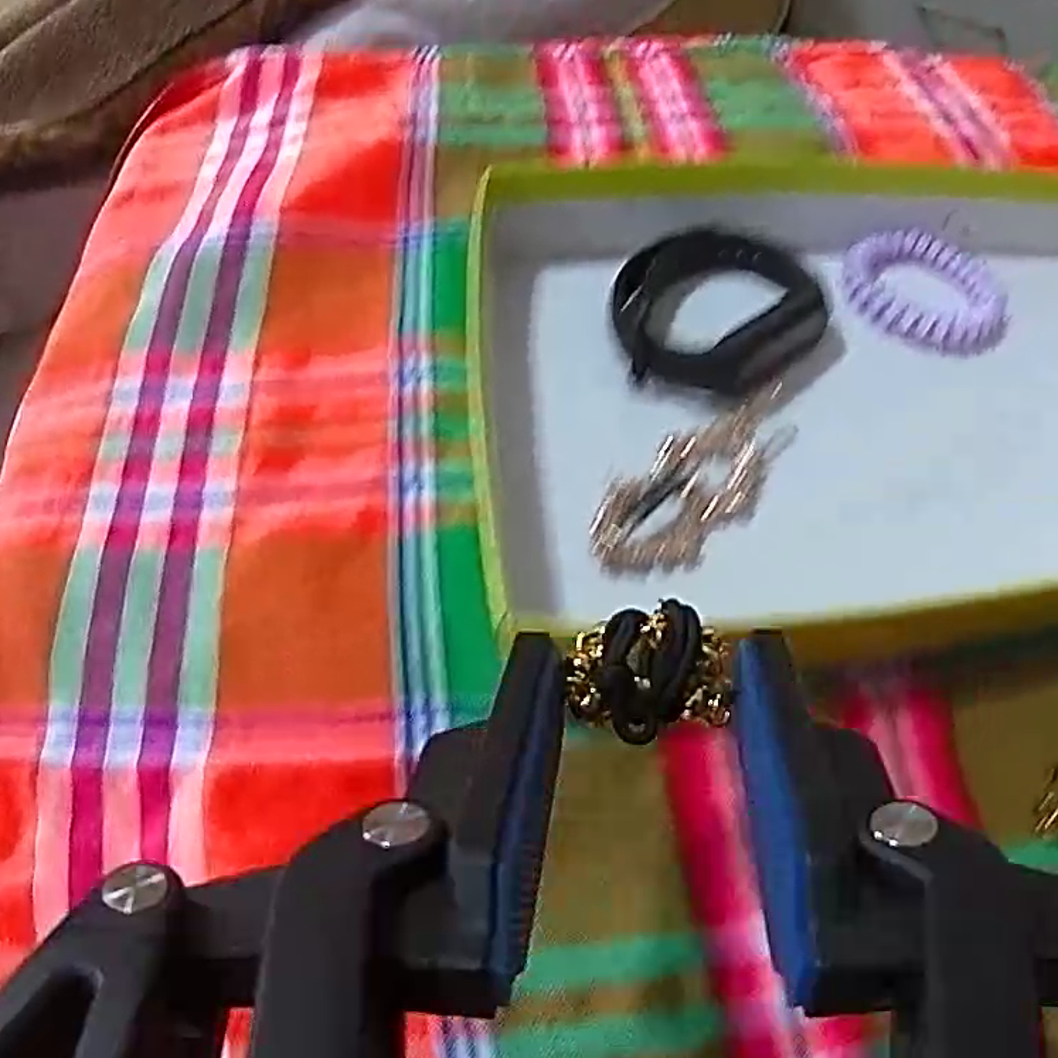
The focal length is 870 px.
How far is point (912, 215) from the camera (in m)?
0.277
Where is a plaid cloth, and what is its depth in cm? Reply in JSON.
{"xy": [228, 599], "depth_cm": 18.1}
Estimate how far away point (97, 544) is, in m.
0.184
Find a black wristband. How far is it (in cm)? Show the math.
Position in the image: (779, 337)
Endpoints: (612, 294), (825, 331)
Size in pixels = sqrt((825 - 612)^2 + (331 - 294)^2) = 216 px
Physical size ≈ 6.0 cm
Distance = focal length * physical size / size in pixels = 870 * 6.0 / 216 = 24.2 cm
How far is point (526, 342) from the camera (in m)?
0.241
